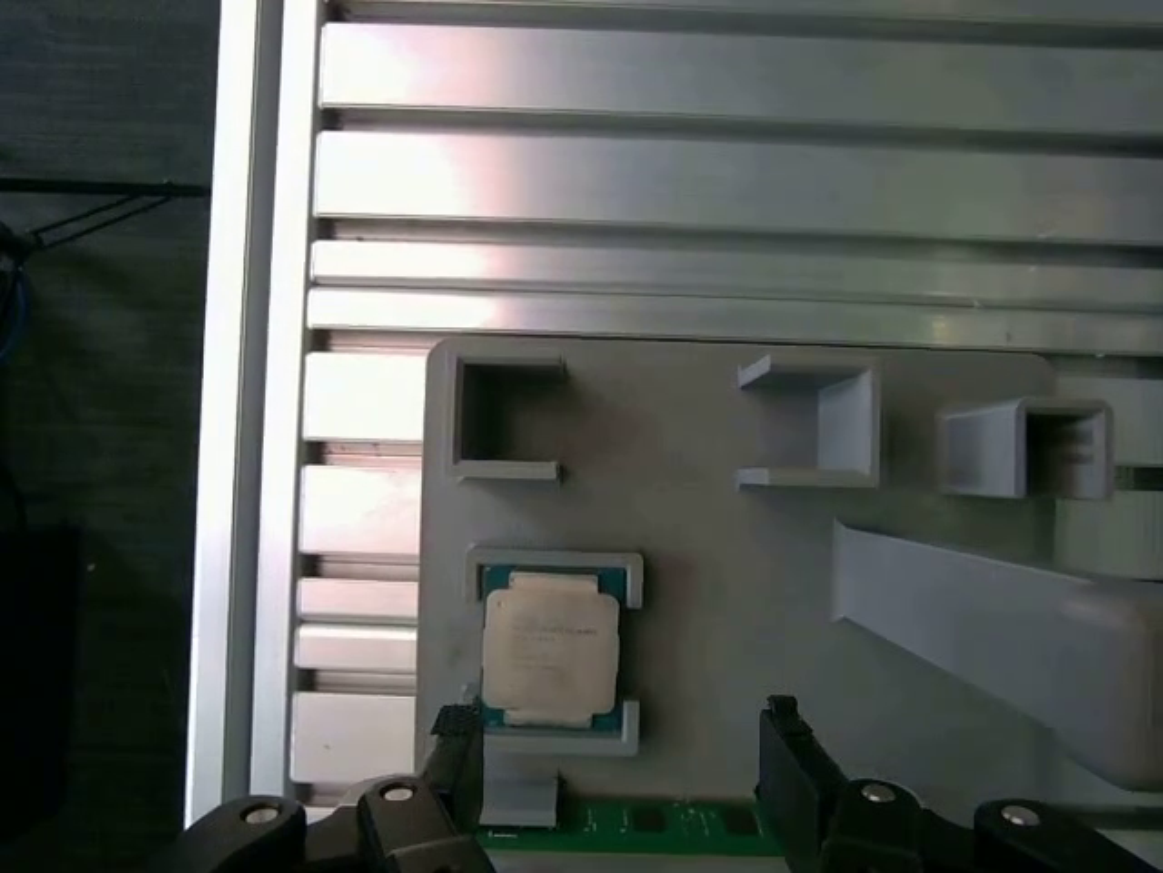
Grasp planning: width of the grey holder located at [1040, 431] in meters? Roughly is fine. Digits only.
0.03
